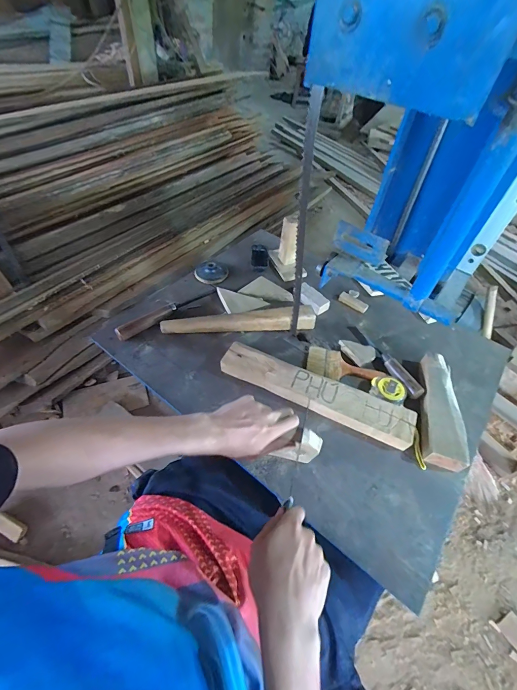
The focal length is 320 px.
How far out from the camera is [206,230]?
1782 mm

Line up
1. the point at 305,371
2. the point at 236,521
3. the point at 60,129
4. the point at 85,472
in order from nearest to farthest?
the point at 85,472
the point at 236,521
the point at 305,371
the point at 60,129

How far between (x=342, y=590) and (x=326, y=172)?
2.52 meters

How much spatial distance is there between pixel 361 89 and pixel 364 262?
10.31 inches

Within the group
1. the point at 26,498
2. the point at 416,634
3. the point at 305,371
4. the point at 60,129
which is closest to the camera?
the point at 305,371

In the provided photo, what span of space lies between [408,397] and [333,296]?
0.34 meters

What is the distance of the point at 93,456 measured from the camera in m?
0.39

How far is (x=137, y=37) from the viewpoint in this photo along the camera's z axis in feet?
5.08

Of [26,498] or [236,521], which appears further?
[26,498]

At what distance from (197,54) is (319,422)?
258.4 centimetres

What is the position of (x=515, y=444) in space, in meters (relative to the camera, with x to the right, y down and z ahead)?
(1.158, 0.449, 1.428)

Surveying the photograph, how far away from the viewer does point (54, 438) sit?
37.5 centimetres

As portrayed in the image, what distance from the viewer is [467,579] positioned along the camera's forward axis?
1.12 metres

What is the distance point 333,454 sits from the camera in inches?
23.27

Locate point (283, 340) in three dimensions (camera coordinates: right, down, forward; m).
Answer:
(0.058, -0.010, 0.748)

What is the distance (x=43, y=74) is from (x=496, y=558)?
3.26 metres

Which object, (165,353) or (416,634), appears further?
(416,634)

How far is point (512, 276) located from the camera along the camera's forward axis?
2.17m

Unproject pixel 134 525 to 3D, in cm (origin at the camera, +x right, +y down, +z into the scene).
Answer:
(-18.5, 26.9, 47.2)

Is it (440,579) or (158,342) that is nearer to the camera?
(158,342)

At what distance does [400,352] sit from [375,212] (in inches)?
18.28

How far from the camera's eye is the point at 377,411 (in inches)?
24.17

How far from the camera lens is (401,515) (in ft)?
1.75
